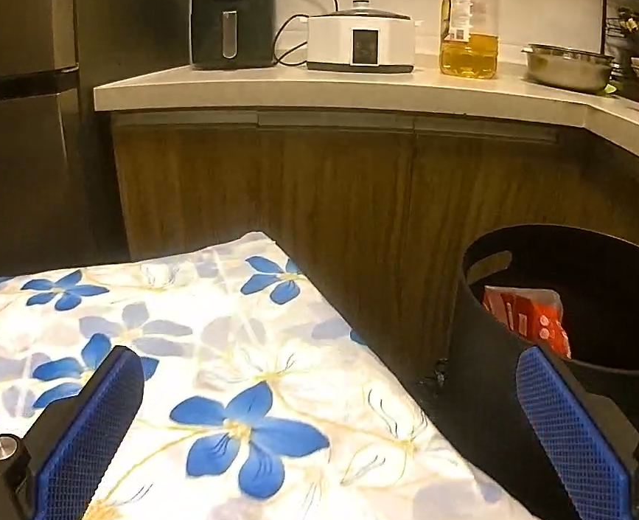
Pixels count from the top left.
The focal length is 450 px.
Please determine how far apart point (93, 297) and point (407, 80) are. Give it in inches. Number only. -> 26.5
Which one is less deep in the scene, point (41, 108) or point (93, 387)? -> point (93, 387)
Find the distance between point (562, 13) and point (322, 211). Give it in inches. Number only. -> 40.2
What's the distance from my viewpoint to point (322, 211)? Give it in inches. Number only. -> 35.0
